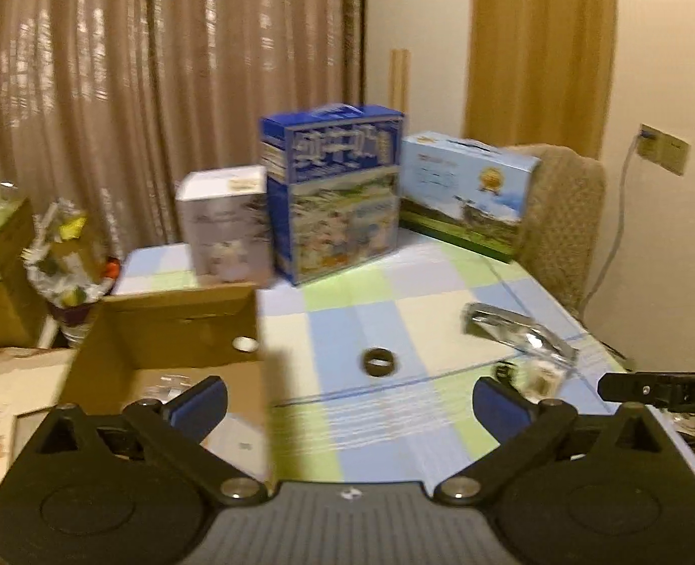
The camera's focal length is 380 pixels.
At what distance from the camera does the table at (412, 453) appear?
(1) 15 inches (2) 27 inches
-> 1
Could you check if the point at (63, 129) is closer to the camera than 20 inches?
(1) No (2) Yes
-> 1
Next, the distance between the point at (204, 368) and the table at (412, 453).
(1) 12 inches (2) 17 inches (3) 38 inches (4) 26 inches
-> 1
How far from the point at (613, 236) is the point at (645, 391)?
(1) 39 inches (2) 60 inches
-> 1
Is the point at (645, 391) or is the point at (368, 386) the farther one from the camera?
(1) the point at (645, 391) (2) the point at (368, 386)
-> 2
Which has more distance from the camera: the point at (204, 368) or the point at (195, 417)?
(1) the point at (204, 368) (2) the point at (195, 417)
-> 1
